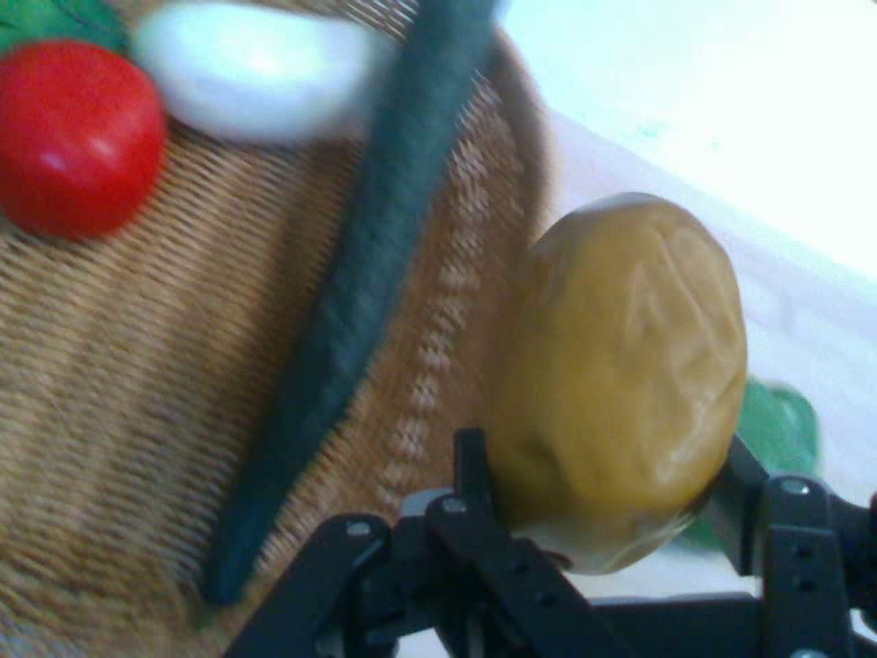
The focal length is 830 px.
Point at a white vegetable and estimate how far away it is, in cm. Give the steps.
Position in the image: (262, 67)
Edges: (134, 55), (366, 94)
Span in pixels = √((366 − 134)² + (94 − 55)²) = 235 px
Real span ≈ 9.7 cm
Depth = focal length × real span ÷ span in pixels = 830 × 9.7 ÷ 235 = 34.3 cm
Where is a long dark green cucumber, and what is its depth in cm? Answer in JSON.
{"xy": [363, 273], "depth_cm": 33.4}
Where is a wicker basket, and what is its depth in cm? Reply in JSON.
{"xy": [124, 413], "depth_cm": 33.9}
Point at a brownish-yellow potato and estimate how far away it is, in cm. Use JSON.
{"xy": [624, 369], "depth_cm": 14.5}
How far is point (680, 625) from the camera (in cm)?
11.0
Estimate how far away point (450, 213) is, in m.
0.408
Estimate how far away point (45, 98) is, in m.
0.306
